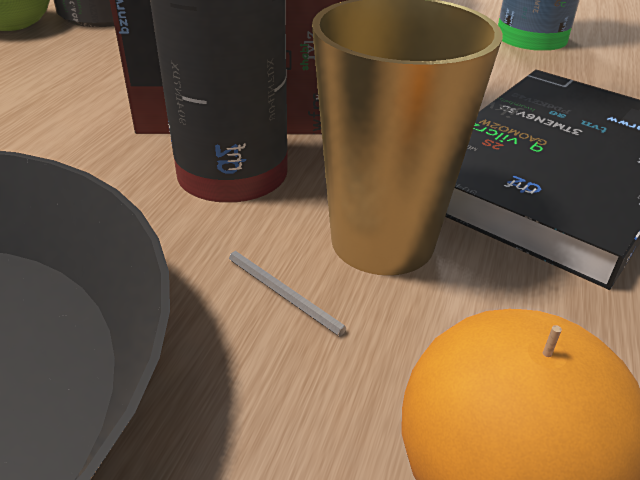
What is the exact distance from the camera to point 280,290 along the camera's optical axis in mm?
280

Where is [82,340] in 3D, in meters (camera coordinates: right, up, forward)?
(-0.099, -0.042, 0.255)

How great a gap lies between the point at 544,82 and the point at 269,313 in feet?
0.886

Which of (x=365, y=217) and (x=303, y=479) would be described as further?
(x=365, y=217)

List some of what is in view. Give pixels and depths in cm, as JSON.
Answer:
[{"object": "book", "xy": [556, 175], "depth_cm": 33.0}]

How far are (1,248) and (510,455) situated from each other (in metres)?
0.251

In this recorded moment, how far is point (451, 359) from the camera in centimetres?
17.9

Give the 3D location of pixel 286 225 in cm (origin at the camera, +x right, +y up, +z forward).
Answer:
(-1.8, 0.8, 32.5)

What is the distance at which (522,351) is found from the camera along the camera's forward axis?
0.172 m

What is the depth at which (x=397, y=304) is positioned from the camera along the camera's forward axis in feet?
0.921

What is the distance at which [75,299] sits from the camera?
27.3 centimetres

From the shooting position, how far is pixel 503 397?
0.164 meters

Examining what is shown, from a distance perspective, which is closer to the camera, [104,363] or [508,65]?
[104,363]

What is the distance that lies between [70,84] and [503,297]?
1.135 feet

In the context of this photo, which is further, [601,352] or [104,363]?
[104,363]

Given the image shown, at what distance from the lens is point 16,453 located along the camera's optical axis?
214 millimetres

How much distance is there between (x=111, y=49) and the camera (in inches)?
19.82

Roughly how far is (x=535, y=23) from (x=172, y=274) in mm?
382
